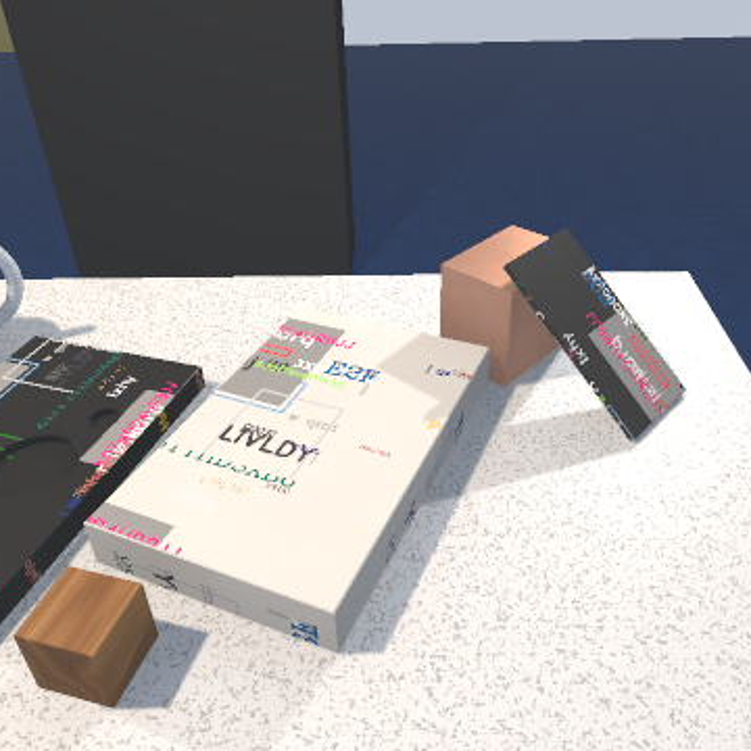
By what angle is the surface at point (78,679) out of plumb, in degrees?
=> 0 degrees.
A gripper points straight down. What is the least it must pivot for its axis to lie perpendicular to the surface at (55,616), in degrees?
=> 0 degrees.
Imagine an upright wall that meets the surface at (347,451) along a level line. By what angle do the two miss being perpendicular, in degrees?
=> 0 degrees.
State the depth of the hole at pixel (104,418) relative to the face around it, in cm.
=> 0.4 cm.
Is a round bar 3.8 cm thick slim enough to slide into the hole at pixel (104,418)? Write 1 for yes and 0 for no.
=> 0
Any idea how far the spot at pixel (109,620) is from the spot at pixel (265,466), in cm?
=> 11.0 cm.
